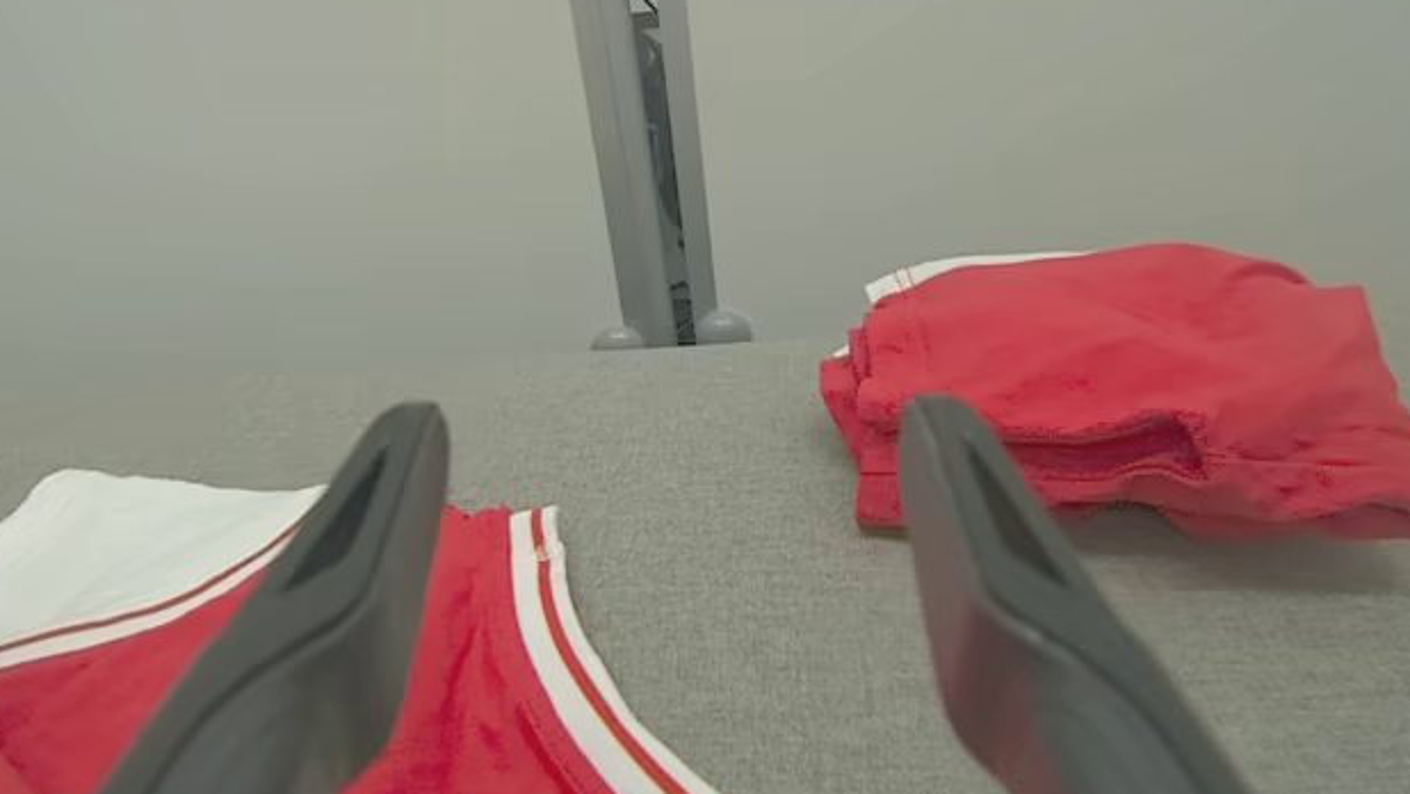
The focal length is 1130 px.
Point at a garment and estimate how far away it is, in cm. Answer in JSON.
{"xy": [1180, 384], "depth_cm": 29.9}
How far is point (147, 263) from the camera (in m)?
0.817
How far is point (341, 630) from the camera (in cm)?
7.9
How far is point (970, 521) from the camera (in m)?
0.090
